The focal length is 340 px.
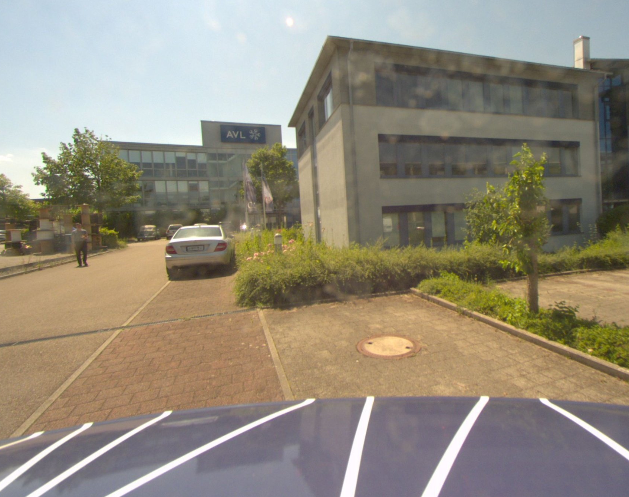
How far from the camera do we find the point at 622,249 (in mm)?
8766

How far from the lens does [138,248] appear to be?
85.4 ft

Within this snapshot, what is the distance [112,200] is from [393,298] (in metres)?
34.7

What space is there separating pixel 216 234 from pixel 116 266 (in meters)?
6.97

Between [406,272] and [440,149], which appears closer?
[406,272]

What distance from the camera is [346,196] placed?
562 inches

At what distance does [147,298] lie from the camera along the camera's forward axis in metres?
8.41

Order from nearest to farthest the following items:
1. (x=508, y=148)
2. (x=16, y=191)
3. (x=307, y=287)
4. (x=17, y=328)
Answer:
(x=307, y=287), (x=17, y=328), (x=508, y=148), (x=16, y=191)

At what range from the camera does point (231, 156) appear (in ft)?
154

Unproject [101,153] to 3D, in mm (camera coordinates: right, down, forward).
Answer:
(-19090, -8901, 34628)

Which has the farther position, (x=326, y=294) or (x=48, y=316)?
(x=48, y=316)

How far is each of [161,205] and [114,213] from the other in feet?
15.9

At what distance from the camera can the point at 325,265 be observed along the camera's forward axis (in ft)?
23.0

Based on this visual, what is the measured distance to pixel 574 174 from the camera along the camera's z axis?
54.5ft

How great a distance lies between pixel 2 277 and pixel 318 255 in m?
11.6

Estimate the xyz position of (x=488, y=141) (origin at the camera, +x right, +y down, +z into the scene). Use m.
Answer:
(8.74, -5.31, 15.31)

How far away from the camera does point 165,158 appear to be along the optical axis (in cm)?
4457

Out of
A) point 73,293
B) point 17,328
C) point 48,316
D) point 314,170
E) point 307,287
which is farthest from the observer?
point 314,170

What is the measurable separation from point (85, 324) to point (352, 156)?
422 inches

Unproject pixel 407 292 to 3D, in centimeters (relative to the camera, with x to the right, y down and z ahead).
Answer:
(195, 89, 670)

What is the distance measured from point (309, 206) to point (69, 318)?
17391mm

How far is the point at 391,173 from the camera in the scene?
584 inches

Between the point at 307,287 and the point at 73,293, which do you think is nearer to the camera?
the point at 307,287
